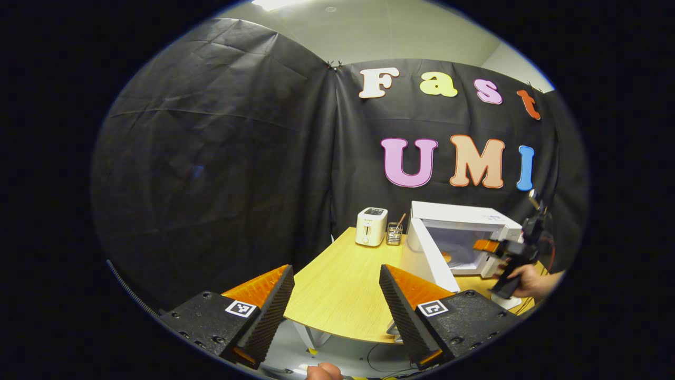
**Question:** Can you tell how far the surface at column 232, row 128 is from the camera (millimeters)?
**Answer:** Roughly 446 mm from the viewpoint.

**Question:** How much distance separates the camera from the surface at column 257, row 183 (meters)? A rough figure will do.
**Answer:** 0.56 m.

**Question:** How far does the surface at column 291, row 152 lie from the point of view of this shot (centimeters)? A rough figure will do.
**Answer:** 70 cm or so.

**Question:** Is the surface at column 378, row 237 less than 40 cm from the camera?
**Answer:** no

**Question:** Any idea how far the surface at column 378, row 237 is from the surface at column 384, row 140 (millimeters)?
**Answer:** 566 mm or so.

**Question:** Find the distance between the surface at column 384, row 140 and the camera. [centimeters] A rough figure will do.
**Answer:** 84 cm, roughly.

